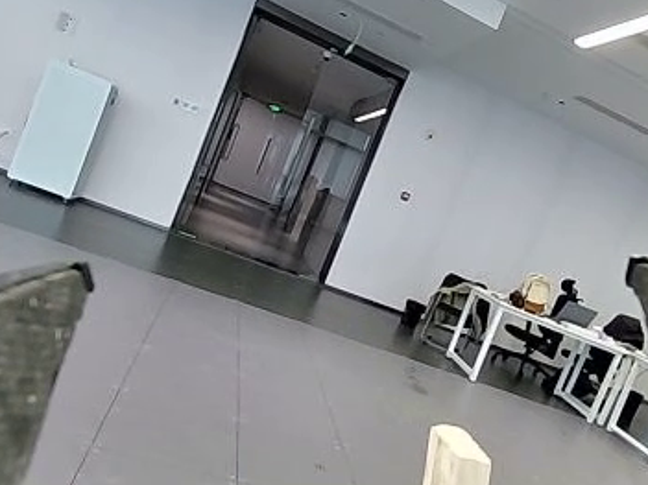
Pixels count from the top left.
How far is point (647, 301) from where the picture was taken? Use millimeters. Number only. 84
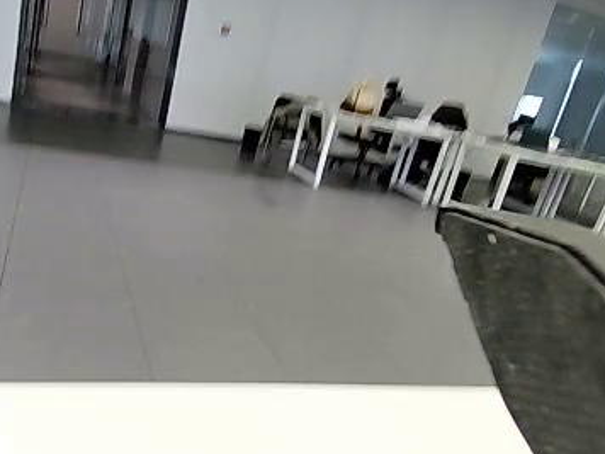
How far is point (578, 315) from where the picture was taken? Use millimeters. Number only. 70
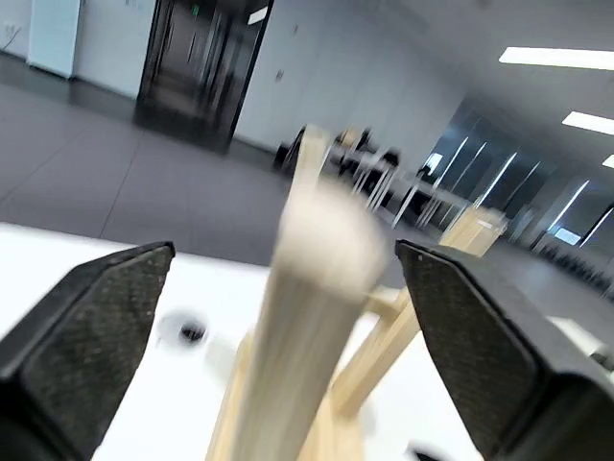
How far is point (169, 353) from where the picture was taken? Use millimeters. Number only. 306
